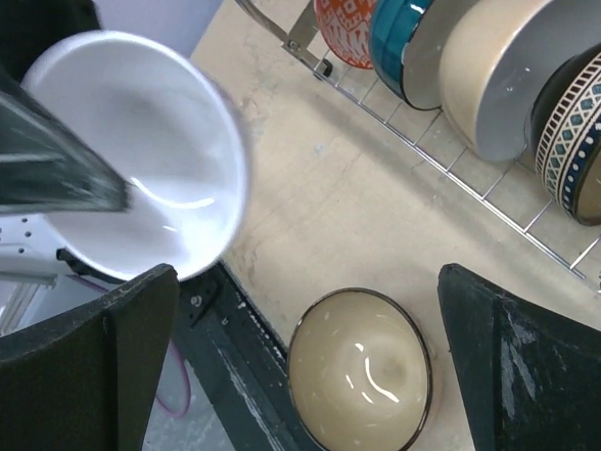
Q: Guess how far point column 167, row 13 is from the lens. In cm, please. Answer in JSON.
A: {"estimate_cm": 68.4}
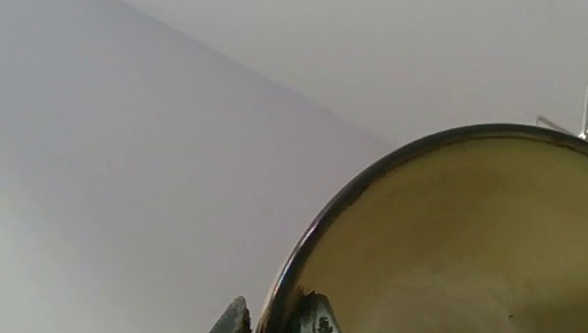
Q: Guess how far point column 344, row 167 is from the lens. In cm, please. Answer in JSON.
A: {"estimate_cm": 64.1}
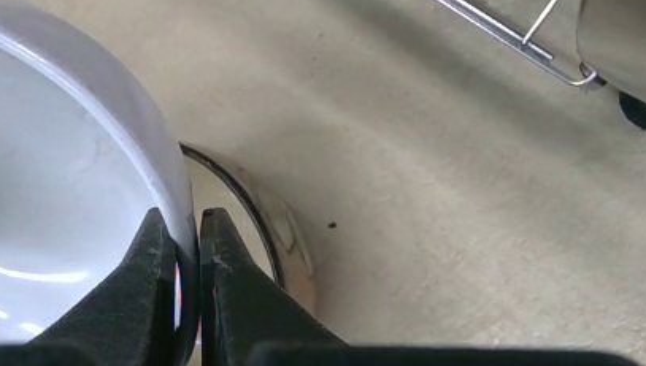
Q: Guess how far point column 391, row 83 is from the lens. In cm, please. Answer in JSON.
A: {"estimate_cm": 29.8}
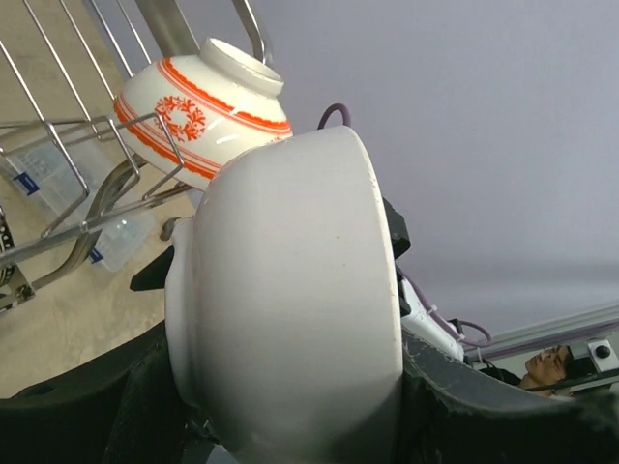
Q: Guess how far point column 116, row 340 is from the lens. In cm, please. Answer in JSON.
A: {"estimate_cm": 58.7}
